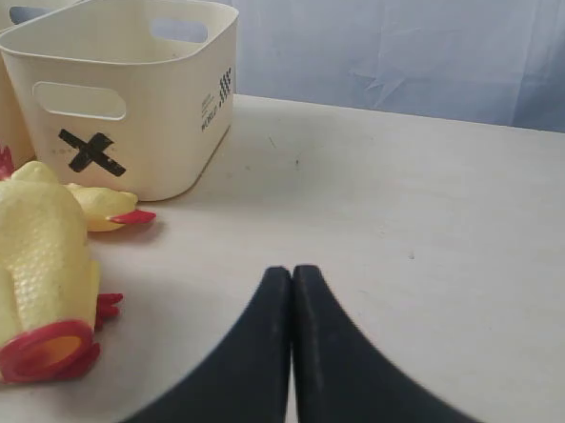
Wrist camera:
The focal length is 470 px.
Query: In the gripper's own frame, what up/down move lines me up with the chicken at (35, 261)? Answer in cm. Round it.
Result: Move the gripper 7cm down.
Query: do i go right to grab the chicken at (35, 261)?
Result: Nope.
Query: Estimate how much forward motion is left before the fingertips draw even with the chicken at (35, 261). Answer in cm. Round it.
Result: The chicken at (35, 261): 14cm.
